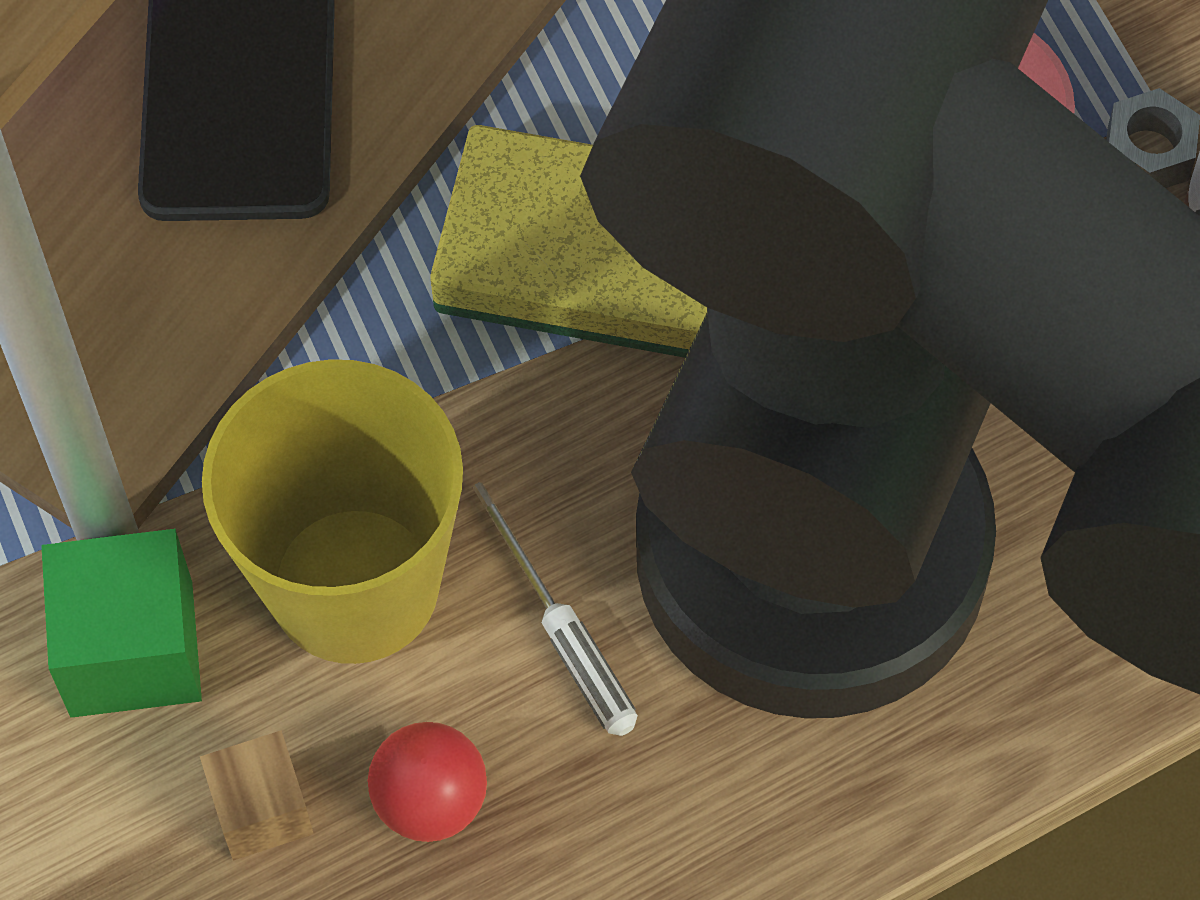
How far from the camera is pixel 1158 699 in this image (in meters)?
1.08

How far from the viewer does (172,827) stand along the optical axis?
3.506ft

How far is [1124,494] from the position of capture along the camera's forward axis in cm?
78.7

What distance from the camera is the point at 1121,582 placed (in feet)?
2.65

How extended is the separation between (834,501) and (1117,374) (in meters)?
0.16

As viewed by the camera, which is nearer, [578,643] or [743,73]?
[743,73]

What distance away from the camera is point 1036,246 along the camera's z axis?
79.9 cm

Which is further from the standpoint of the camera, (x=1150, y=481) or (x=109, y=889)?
(x=109, y=889)

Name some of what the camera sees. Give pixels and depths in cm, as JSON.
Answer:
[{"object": "cup", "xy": [337, 503], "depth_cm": 110.9}, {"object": "cube", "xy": [256, 795], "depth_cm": 104.3}]

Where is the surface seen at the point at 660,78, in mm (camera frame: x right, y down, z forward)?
(15, -94, 800)

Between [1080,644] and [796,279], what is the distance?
310 millimetres

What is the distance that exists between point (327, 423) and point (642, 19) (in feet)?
0.77

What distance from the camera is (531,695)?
1.09 meters

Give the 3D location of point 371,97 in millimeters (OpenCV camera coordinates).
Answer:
(-86, -132, 1179)

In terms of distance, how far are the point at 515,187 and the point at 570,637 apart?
0.17m

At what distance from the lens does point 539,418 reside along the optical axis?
1.13m

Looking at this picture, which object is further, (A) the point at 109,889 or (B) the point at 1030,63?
(B) the point at 1030,63

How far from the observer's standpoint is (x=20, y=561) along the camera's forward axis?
1112 mm
